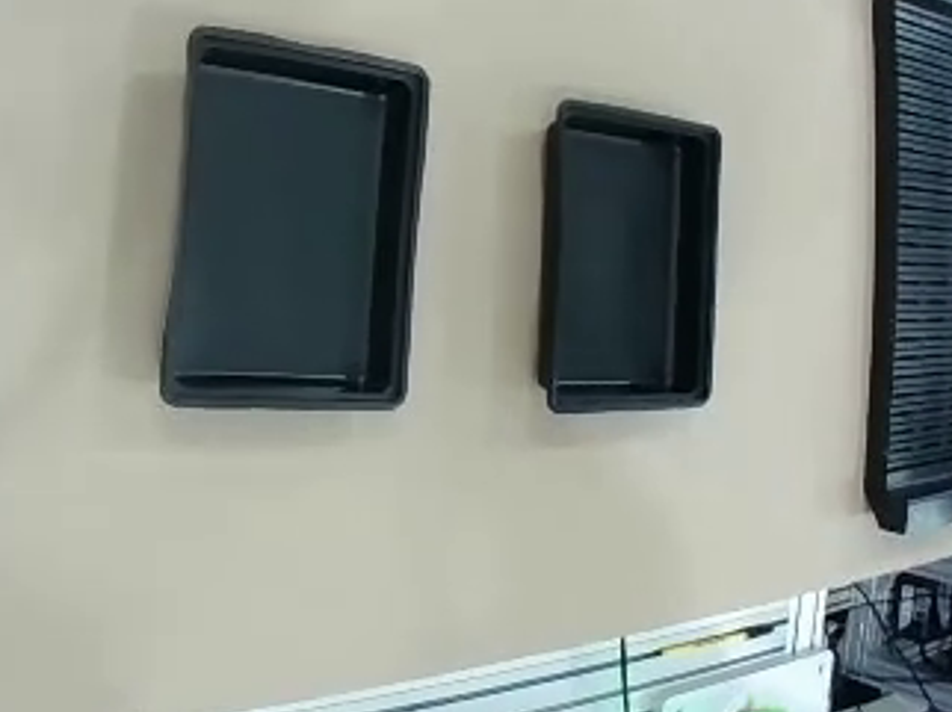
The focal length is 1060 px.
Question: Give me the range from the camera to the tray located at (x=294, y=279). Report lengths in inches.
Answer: 22.5

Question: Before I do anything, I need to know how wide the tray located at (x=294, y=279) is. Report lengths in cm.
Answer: 12.5

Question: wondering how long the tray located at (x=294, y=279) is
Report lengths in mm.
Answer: 188

